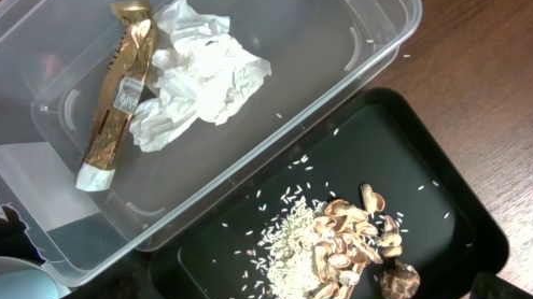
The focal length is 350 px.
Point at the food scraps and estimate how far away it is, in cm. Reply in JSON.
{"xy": [332, 253], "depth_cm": 32.7}
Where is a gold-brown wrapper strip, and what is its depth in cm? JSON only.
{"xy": [123, 88], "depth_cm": 30.0}
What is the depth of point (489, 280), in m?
0.087
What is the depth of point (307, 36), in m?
0.319
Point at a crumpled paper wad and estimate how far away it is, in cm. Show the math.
Pixel: (202, 81)
Edges: (131, 123), (229, 34)
Size in the image = √((229 - 131)² + (123 - 34)²) = 132 px
Actual size ≈ 11.4 cm
Depth = focal length × actual size / size in the image = 350 × 11.4 / 132 = 30.2 cm
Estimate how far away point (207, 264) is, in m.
0.343
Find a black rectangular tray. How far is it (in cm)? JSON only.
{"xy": [466, 227], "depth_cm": 32.0}
